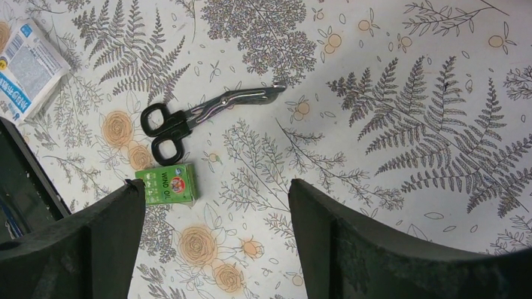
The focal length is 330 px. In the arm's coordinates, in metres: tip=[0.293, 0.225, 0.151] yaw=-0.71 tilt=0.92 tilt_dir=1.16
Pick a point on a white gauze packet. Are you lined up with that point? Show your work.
White gauze packet: pixel (32, 66)
Where the gripper would land if it went straight down: (279, 165)
Gap right in the picture ≈ -0.272 m
Gap up in the picture ≈ 0.106 m
Picture right, in the arm's axes = (cos(yaw), sin(yaw)) = (cos(-0.71), sin(-0.71)) = (0.758, -0.652)
Picture up, in the arm's axes = (-sin(yaw), cos(yaw)) = (0.652, 0.758)
Move = gap right × picture right + gap up × picture up = -0.272 × (0.758, -0.652) + 0.106 × (0.652, 0.758) = (-0.137, 0.258) m
Goal = tip + move = (0.293, 0.225) + (-0.137, 0.258) = (0.156, 0.483) m
Length of the move = √((-0.137)² + 0.258²) = 0.292 m
Lined up (within 0.02 m)? 0.292 ≥ 0.02, so no
